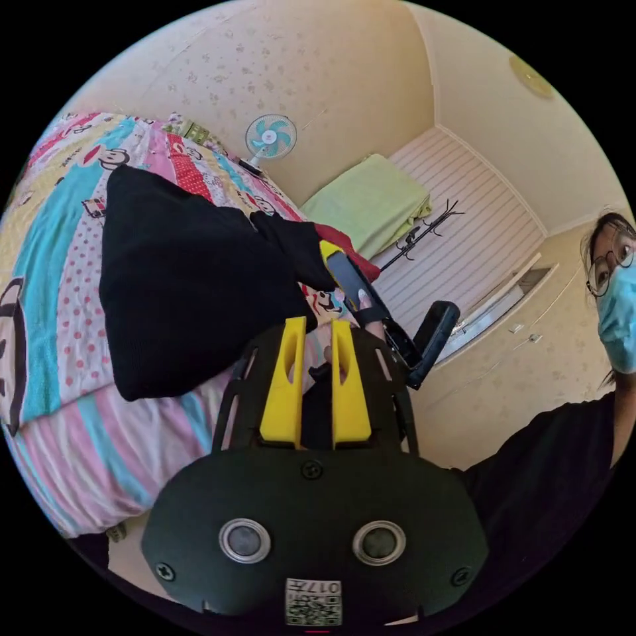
distance camera to the surface at <355, 179>: 1.97 m.
distance camera to the surface at <218, 381>: 0.17 m.
distance camera to the surface at <396, 203>: 1.92 m.
distance camera to the surface at <464, 237>: 2.00 m.
